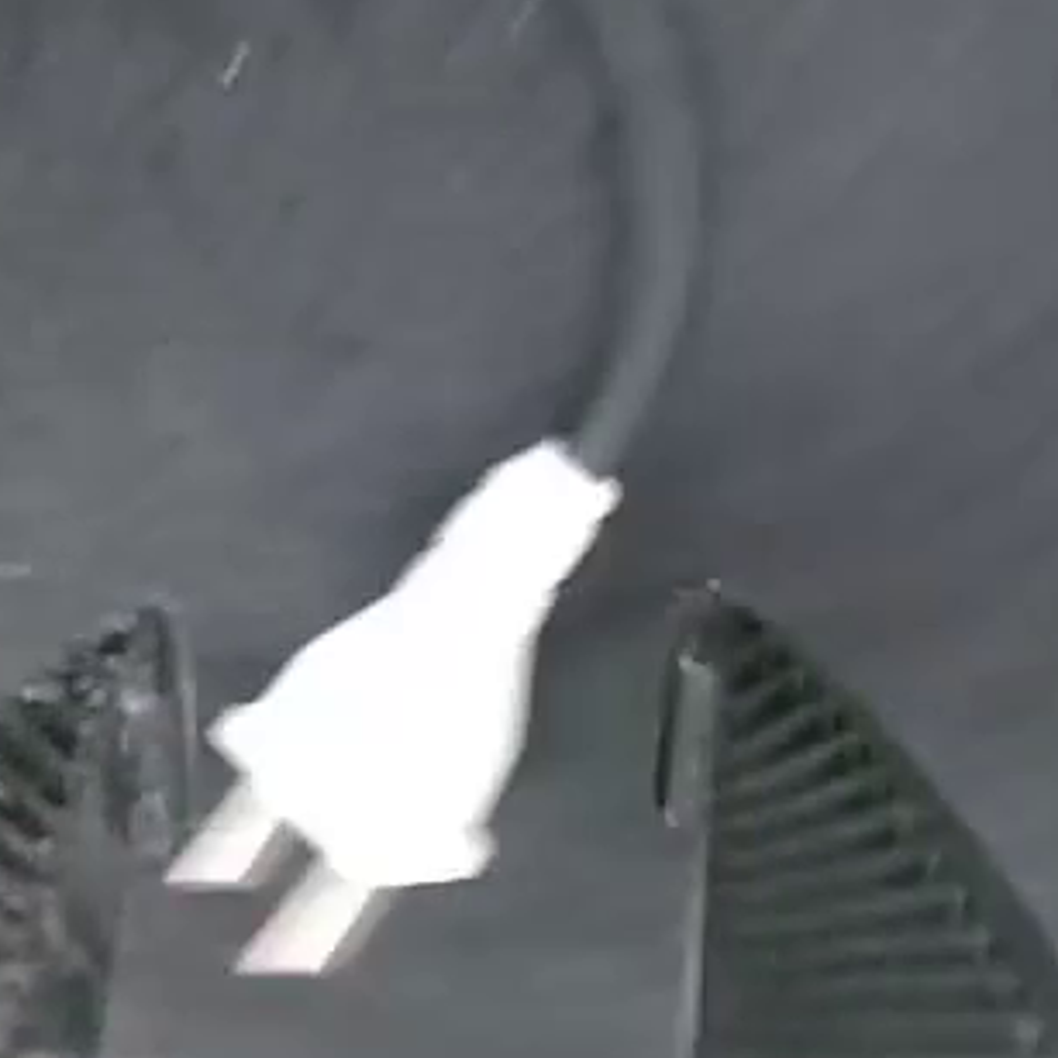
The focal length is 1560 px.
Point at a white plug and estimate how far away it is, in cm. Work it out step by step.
Pixel: (401, 728)
Endpoints: (335, 626), (495, 801)
Apparent size = √((495 - 335)² + (801 - 626)²) = 237 px
Real size ≈ 2.2 cm
Distance from the camera = focal length · real size / apparent size = 1560 · 2.2 / 237 = 14.5 cm
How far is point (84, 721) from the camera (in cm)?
11.1
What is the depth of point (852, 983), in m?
0.088
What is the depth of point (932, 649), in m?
0.147
